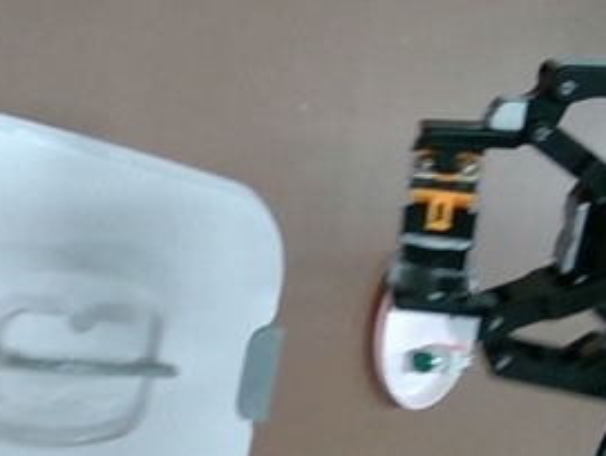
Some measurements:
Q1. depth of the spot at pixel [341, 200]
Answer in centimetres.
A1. 87.7 centimetres

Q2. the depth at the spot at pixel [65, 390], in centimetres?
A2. 45.8 centimetres

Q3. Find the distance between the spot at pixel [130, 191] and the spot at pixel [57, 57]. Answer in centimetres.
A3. 18.4 centimetres

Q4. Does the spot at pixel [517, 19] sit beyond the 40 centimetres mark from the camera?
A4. yes

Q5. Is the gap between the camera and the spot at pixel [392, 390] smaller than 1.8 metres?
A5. yes

